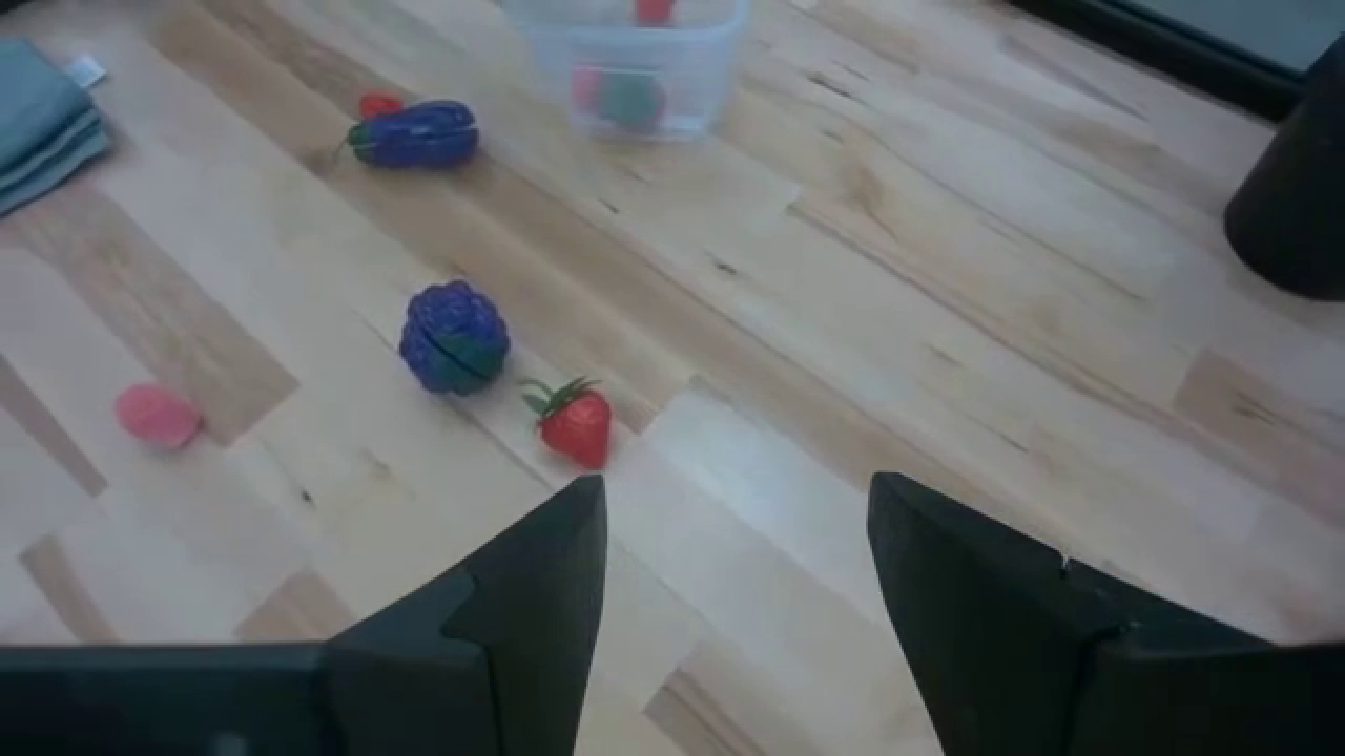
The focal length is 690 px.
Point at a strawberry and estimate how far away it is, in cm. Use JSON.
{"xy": [572, 410], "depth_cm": 30.3}
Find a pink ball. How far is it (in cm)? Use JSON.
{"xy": [156, 416], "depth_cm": 31.0}
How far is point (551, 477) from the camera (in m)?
0.319
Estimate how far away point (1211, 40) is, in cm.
43.0
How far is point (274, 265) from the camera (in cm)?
37.5
